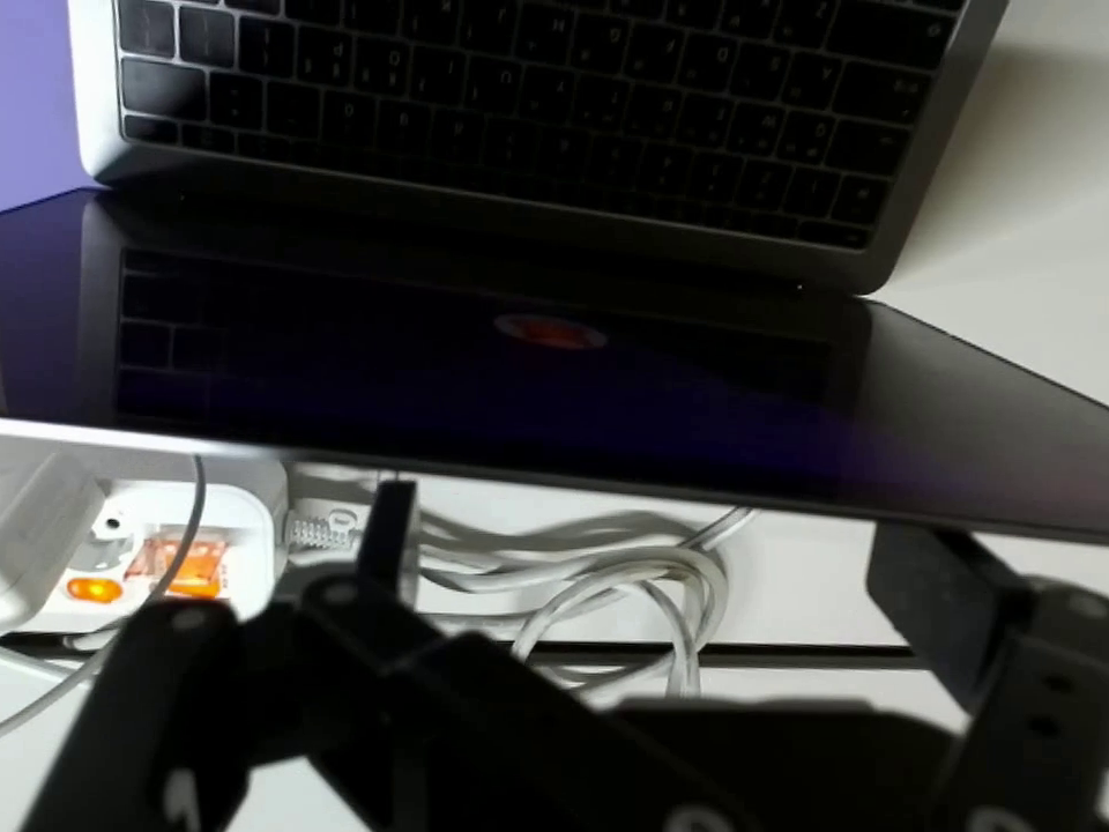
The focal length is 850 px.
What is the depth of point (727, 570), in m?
0.42
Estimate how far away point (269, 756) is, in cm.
11.5
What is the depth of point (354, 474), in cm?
35.3
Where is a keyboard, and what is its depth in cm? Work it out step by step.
Pixel: (711, 113)
Opposite edges: (121, 124), (913, 124)
Size in the image = 913 - 121 = 792 px
True size: about 27.6 cm
Distance from the camera = focal length * true size / size in the image = 850 * 27.6 / 792 = 29.6 cm
